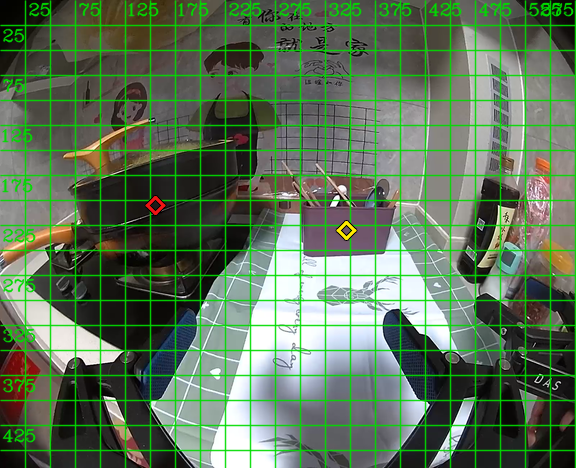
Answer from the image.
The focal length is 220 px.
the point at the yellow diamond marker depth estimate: 417 mm
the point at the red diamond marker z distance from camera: 234 mm
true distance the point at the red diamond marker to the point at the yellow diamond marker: 331 mm
